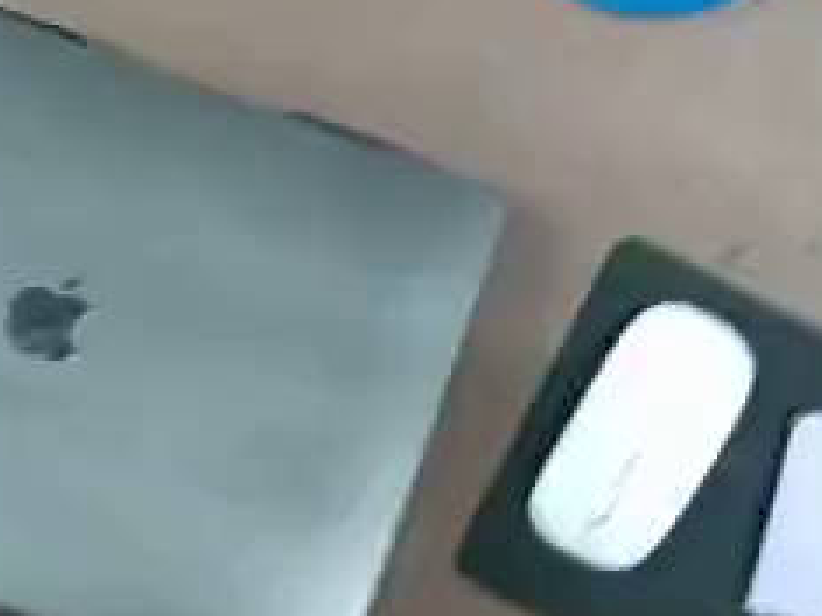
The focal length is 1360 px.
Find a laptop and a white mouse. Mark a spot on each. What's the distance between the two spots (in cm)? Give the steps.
Laptop: at (40, 327), depth ≈ 50.8 cm
White mouse: at (655, 421), depth ≈ 53.7 cm
Difference in the image plane ≈ 23.8 cm
Depth difference = 53.7 − 50.8 = 2.9 cm
Distance = √(difference in the image plane² + depth difference²) = √(23.8² + 2.9²) = 24.0 cm
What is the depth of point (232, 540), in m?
0.499
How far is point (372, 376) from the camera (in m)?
0.512
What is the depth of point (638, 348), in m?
0.536
